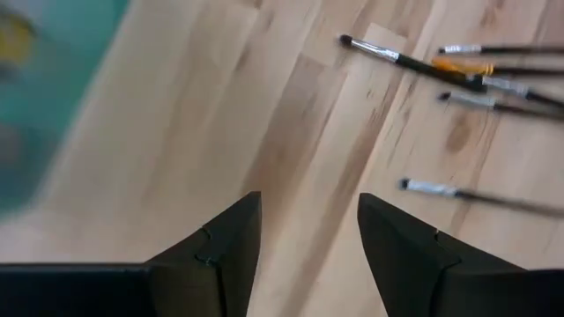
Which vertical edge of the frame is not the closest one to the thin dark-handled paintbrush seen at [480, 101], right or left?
left
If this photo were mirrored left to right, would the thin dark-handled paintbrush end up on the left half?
yes
